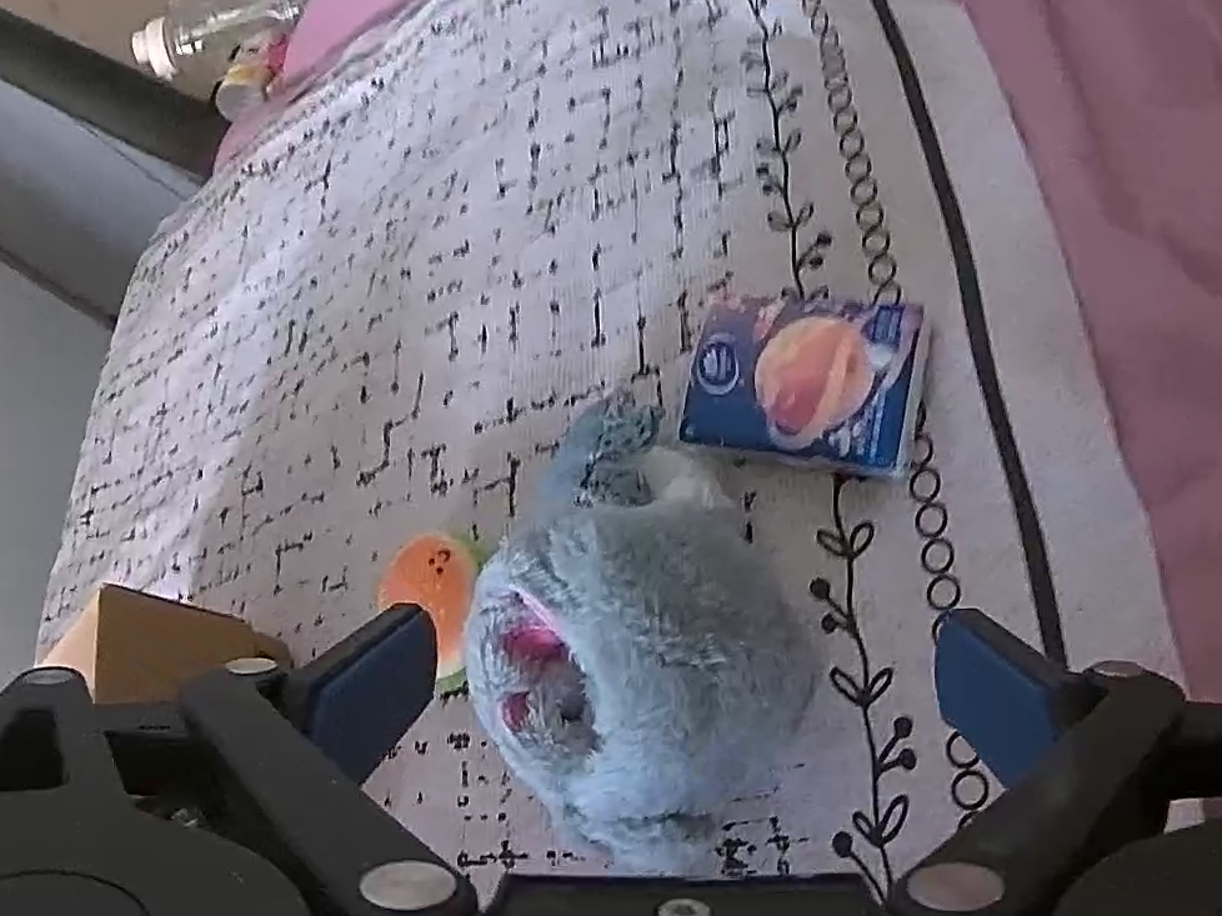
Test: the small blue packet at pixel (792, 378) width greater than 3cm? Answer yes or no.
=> Yes
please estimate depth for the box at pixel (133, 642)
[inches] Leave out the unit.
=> 12.6
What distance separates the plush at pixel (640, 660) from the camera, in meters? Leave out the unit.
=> 0.210
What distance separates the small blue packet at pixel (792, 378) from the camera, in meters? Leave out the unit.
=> 0.279
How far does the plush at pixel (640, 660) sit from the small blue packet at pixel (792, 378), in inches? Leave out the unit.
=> 4.1
